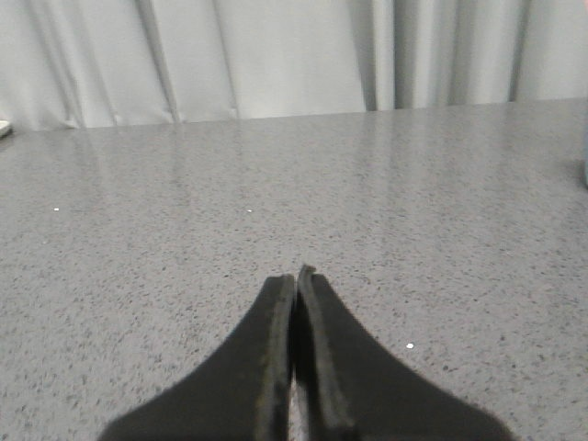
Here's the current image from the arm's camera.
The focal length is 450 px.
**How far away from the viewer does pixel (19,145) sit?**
63.1 centimetres

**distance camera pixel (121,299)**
29.8 centimetres

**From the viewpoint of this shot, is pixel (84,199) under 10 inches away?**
no

